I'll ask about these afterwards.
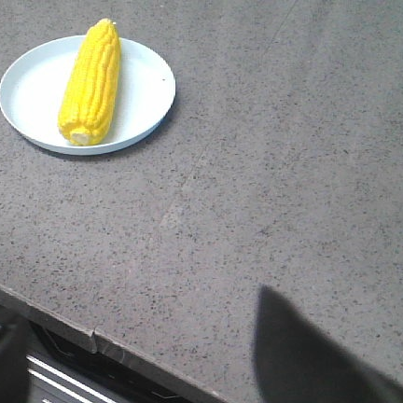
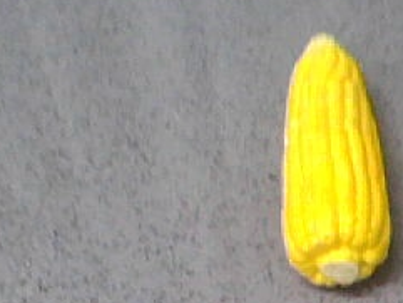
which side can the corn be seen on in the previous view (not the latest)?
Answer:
left
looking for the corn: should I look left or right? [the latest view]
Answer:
right
